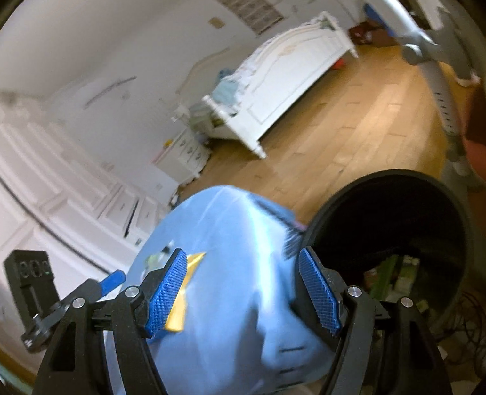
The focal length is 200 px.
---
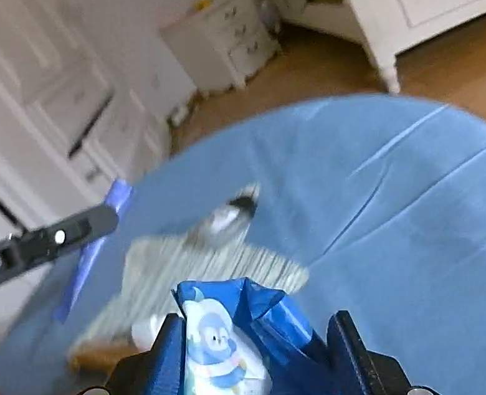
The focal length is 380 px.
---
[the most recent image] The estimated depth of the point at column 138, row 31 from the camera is 100.4 in.
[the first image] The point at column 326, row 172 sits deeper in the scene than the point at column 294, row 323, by 34.1 in.
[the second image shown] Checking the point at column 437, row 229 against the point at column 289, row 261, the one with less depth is the point at column 437, row 229.
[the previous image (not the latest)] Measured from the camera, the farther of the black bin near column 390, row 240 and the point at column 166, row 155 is the point at column 166, row 155.
